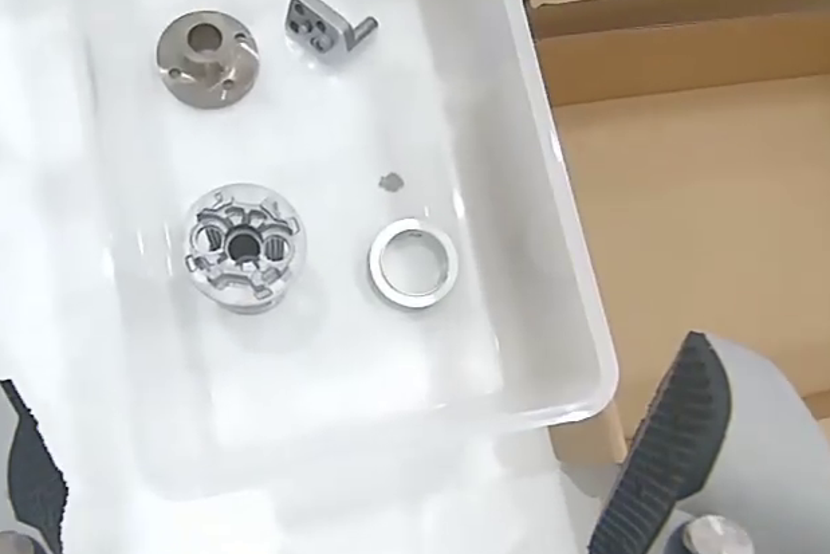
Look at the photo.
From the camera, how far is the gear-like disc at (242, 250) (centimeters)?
30.7
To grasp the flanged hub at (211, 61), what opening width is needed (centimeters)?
5.4
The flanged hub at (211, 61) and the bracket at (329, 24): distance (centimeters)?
6.9
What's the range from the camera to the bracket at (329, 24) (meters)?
0.362
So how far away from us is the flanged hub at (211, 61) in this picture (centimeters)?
35.1
